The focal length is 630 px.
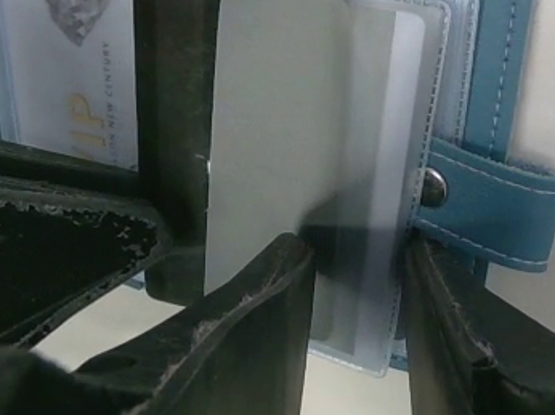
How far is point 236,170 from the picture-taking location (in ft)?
0.508

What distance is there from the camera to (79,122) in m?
0.189

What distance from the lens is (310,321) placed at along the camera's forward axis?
15.1cm

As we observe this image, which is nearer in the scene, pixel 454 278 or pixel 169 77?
pixel 454 278

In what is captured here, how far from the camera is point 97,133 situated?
185 millimetres

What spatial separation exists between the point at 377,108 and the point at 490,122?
0.024 metres

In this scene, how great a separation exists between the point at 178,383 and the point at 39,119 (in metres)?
0.153

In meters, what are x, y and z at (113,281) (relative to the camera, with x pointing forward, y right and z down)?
(0.154, -0.037, 0.017)

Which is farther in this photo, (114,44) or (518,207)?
(114,44)

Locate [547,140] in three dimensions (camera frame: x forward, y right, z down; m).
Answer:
(0.128, 0.058, -0.014)

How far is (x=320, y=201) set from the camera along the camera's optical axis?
0.147 metres

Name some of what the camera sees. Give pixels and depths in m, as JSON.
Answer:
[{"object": "grey card", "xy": [278, 114], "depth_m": 0.144}]

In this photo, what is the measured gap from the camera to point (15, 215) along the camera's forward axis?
0.137 metres

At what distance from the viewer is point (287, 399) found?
11.2cm

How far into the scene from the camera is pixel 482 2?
0.401 ft

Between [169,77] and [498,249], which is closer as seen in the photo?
[498,249]

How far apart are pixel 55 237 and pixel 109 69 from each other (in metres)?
0.054

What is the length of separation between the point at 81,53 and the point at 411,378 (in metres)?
0.124
